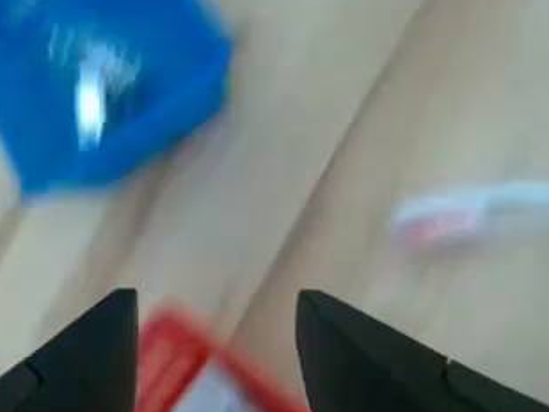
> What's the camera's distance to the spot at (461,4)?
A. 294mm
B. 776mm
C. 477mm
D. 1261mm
A.
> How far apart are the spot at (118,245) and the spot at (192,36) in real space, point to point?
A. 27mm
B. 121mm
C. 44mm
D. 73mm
B.
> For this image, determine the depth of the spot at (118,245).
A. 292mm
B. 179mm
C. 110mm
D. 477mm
A.
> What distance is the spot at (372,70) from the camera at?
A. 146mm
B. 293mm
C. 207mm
B.
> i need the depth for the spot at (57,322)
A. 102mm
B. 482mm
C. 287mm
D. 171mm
C.
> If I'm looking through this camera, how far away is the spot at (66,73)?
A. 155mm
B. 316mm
B.
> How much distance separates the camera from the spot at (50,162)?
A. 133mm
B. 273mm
B.
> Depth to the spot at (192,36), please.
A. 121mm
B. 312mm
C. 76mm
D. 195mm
B.
